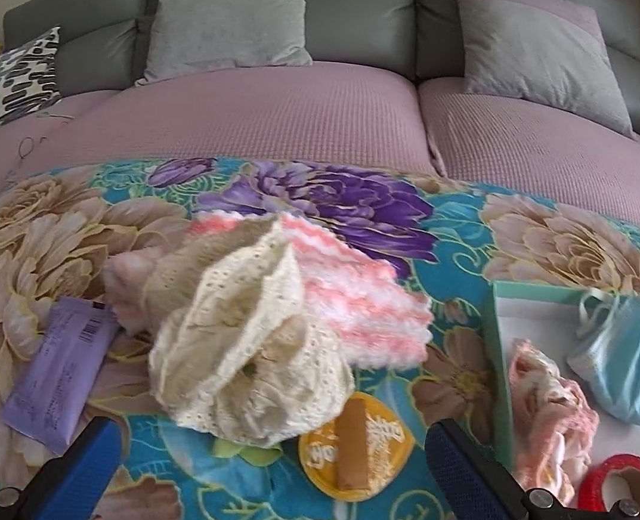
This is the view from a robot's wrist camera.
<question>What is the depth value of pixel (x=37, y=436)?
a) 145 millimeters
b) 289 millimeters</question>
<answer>a</answer>
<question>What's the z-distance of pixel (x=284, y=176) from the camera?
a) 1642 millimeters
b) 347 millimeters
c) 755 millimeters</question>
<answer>b</answer>
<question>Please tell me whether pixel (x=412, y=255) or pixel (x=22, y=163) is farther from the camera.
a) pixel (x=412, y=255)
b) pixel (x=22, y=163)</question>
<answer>b</answer>
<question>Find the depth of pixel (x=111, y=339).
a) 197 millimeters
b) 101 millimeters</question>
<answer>a</answer>
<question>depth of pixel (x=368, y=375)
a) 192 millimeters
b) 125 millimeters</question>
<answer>a</answer>
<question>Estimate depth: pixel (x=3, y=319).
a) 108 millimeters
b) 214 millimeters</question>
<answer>b</answer>
